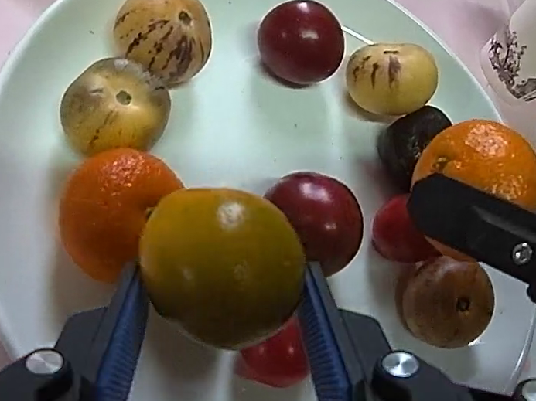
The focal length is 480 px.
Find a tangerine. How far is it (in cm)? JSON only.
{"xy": [221, 266], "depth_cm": 10.1}
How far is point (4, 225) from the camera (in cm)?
14.4
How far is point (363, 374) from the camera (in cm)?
7.9
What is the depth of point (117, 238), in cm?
14.2
